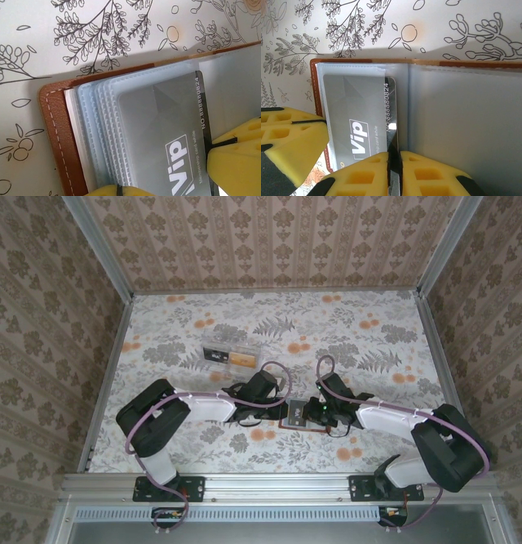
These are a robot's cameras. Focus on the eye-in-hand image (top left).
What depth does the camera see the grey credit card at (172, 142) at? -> 10.5 cm
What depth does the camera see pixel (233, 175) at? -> 10.6 cm
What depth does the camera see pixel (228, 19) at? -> 16.0 cm
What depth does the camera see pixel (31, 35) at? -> 8.4 cm
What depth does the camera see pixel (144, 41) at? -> 11.7 cm
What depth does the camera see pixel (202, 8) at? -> 14.4 cm
